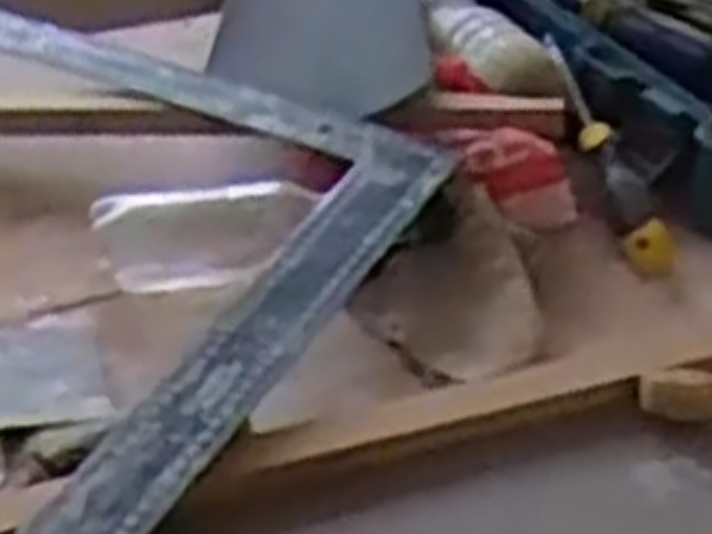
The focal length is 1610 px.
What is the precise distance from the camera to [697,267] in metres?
0.954

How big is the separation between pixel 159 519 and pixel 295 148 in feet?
0.978

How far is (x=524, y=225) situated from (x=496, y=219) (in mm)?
18

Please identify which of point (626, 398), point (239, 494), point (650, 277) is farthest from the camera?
point (650, 277)

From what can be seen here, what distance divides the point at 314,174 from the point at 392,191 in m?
0.062

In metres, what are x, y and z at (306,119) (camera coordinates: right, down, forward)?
(-0.029, -0.087, 0.950)

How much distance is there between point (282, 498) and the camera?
74.8 centimetres

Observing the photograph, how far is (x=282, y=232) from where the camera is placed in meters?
0.896

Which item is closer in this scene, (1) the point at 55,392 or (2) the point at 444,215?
(1) the point at 55,392

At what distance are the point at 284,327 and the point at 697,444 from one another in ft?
0.732

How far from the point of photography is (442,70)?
103.0 centimetres

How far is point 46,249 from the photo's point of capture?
95.4cm

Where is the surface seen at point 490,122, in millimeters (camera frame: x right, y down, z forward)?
(82, -88, 981)

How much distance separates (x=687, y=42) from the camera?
1.081 metres

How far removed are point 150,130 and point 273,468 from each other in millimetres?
294

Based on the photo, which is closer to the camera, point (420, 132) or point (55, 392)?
point (55, 392)

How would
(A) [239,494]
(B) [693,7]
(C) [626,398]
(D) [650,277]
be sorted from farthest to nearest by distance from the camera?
1. (B) [693,7]
2. (D) [650,277]
3. (C) [626,398]
4. (A) [239,494]

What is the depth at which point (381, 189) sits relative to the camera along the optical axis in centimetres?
91.3

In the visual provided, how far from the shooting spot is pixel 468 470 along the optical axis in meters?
0.782

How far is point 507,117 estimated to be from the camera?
98.5cm

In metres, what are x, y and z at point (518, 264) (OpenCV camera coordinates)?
(0.090, -0.001, 0.889)

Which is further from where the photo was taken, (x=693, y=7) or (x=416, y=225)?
(x=693, y=7)

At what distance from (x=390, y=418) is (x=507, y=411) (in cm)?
6.0
